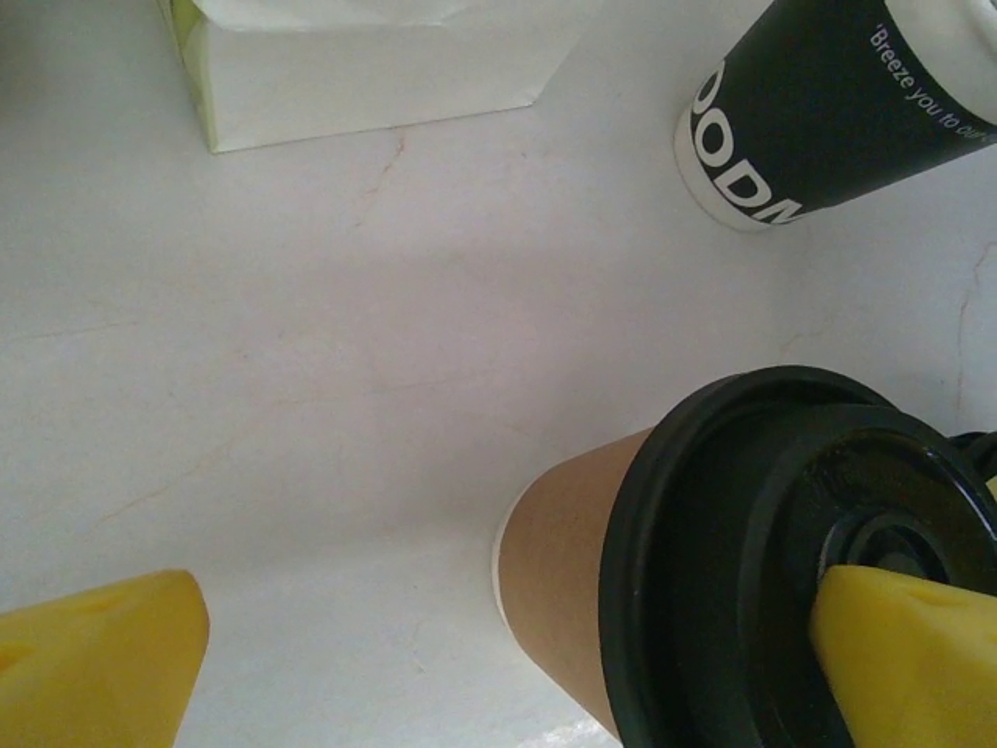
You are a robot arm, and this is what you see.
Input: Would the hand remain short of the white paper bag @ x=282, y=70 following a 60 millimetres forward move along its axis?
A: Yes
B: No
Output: A
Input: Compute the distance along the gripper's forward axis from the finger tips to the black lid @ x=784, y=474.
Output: 9 millimetres
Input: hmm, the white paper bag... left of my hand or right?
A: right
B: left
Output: B
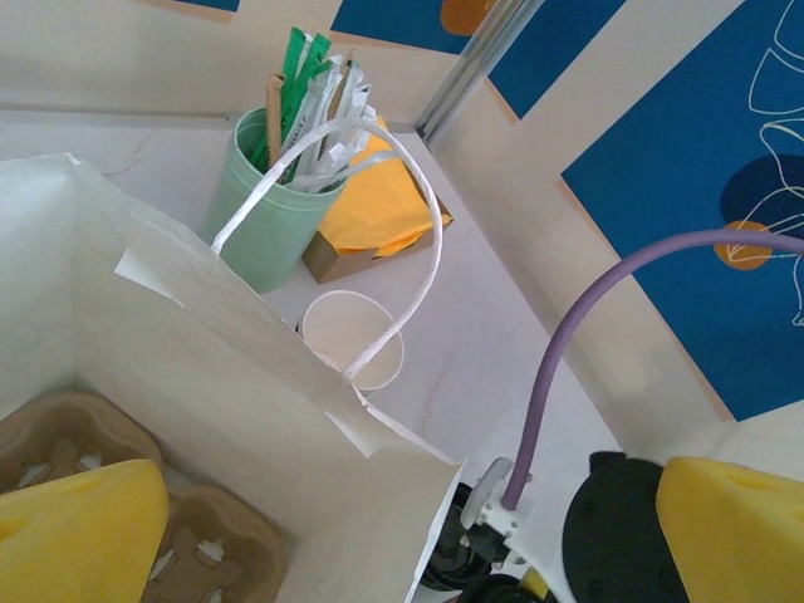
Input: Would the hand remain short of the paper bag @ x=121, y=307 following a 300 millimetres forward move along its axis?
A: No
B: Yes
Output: A
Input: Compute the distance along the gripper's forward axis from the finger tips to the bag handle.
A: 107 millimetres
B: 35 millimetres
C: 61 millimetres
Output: A
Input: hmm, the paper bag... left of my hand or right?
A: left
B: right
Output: A
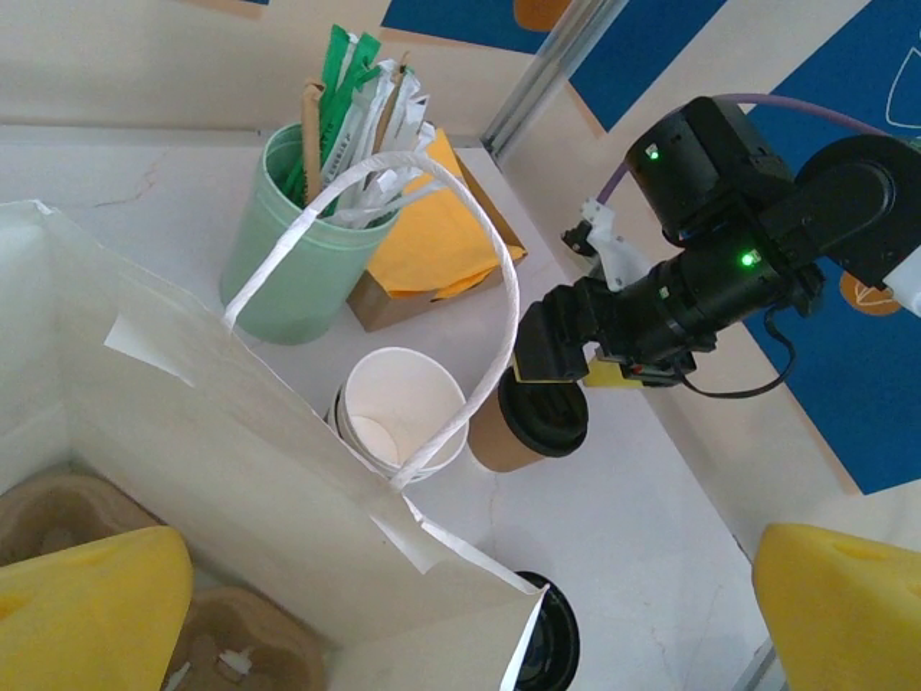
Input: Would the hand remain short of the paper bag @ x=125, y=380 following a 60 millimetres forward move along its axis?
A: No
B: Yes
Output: B
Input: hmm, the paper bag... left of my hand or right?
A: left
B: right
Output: A
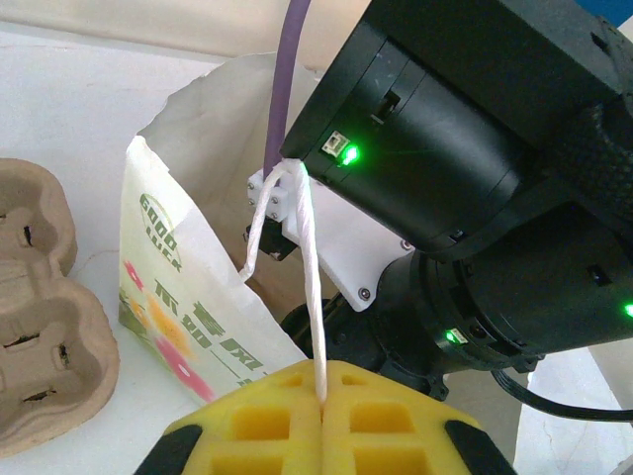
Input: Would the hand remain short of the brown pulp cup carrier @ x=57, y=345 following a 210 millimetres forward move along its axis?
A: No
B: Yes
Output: A
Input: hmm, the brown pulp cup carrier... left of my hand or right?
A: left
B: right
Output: A
